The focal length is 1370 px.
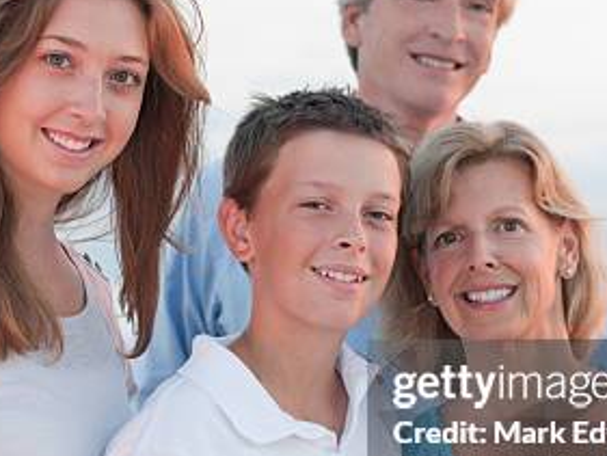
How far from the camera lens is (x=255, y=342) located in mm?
2434

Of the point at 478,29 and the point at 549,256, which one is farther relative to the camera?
the point at 478,29

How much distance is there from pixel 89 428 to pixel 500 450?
30.6 inches

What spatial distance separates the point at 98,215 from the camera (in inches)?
110

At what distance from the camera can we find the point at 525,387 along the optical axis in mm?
2641

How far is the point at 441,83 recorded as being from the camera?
386 cm

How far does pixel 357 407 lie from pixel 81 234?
0.75 m

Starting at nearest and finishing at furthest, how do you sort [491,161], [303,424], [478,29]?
[303,424] < [491,161] < [478,29]

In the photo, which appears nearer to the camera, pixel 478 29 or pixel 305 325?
pixel 305 325

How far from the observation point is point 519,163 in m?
2.69

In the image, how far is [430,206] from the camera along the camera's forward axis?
2.68m

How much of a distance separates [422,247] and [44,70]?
825 millimetres

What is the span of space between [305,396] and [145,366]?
1.07 meters

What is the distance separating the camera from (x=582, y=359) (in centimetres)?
286

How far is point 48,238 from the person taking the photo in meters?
2.55

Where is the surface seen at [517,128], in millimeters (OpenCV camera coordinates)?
(418, -194, 2701)

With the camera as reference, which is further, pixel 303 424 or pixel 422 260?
pixel 422 260

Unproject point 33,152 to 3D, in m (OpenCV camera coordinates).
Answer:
(-0.48, -0.13, 2.41)

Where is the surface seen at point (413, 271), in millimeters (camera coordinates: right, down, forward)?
(222, 88, 2774)

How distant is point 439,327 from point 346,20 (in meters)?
1.54

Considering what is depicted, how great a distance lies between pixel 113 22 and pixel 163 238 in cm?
55

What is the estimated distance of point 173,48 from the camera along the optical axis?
2554 mm

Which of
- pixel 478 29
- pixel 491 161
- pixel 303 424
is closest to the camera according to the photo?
pixel 303 424
